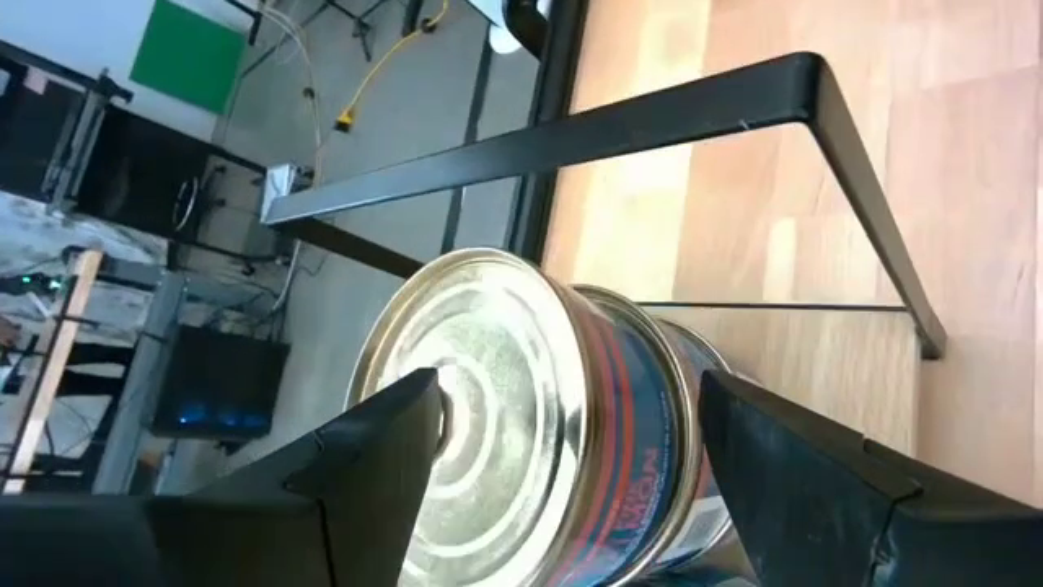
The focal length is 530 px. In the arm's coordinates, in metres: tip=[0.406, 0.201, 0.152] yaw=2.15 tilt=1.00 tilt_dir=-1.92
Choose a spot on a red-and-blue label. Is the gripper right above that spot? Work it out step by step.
Red-and-blue label: pixel (641, 439)
Where the gripper would land: (575, 390)
Error right in the image ≈ 0.009 m
Error up in the image ≈ -0.010 m
Image right, in the arm's axes = (cos(yaw), sin(yaw)) = (cos(2.15), sin(2.15)) = (-0.547, 0.837)
Image up, in the arm's axes = (-sin(yaw), cos(yaw)) = (-0.837, -0.547)
Move = error right · image right + error up · image up = 0.009 · (-0.547, 0.837) + (-0.010) · (-0.837, -0.547) = (0.003, 0.013) m
New position = tip + move = (0.406, 0.201) + (0.003, 0.013) = (0.409, 0.214) m
Length of the move = √(0.003² + 0.013²) = 0.013 m
Lined up (within 0.02 m)? 0.013 < 0.02, so yes
